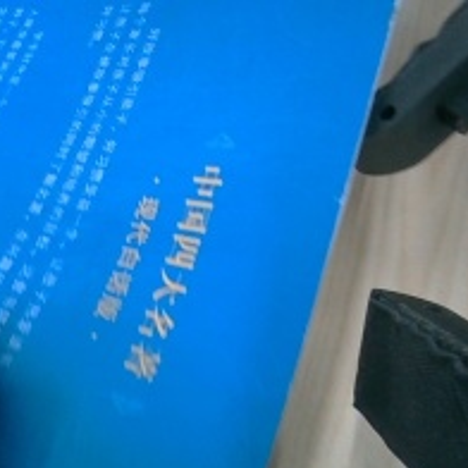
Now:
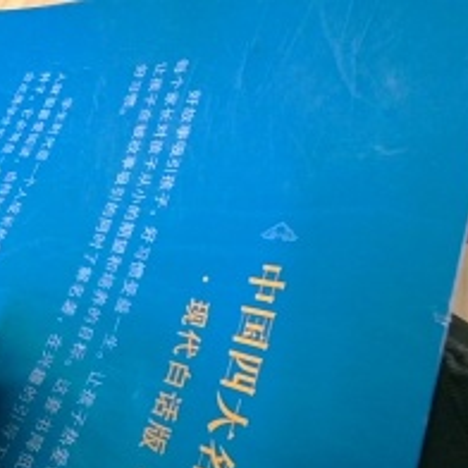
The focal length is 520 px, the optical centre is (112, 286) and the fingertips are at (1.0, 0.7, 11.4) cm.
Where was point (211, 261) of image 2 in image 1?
[161, 165]
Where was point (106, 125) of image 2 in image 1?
[74, 56]
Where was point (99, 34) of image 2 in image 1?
out of view
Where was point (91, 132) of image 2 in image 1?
[61, 61]
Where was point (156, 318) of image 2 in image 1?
[112, 213]
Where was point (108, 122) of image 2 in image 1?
[76, 54]
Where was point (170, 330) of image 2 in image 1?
[124, 222]
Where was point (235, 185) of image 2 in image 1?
[181, 107]
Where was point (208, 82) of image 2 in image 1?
[163, 21]
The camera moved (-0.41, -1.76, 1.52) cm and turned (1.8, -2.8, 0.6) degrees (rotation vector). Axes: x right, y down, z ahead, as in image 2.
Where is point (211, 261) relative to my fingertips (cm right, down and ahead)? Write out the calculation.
In image 1: (161, 165)
Lens distortion: small
With the camera's turn undone = (161, 165) rotated by (-1.8, 2.8, -0.6) degrees = (185, 181)
Disparity in y = 181 - 261 = -80 px
Pixels from centre = 181 - 286 = -105 px
Depth = (focal length * move down - pixels from centre * move ahead) / disparity = (520 * (-1.76) - (-105) * 1.52) / (-80) = (-915.2 - (-159.6)) / (-80) = -755.6 / (-80) = 9.4 cm
Right of the camera = (x - centre x) * depth / focal length = (211 - 112) * 9.4 / 520 = 1.8 cm
Down from the camera = (y - centre y) * depth / focal length = (261 - 286) * 9.4 / 520 = -0.5 cm
From the fingertips = (right, down, depth) - fingertips = (1.8, -0.5, 9.4) - (1.0, 0.7, 11.4) = (0.8, -1.2, -2.0) cm
Between the fingers? maybe
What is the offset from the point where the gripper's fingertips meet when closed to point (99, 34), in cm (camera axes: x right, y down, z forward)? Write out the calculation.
In image 1: out of view, so can't triangulate
Depth ≈ 15.5 cm
Right of the camera = (x - centre x) * depth / focal length = (99 - 112) * 15.5 / 520 = -0.4 cm
Down from the camera = (y - centre y) * depth / focal length = (34 - 286) * 15.5 / 520 = -7.5 cm
From the fingertips = (right, down, depth) - fingertips = (-0.4, -7.5, 15.5) - (1.0, 0.7, 11.4) = (-1.4, -8.2, 4.1) cm
Between the fingers? no
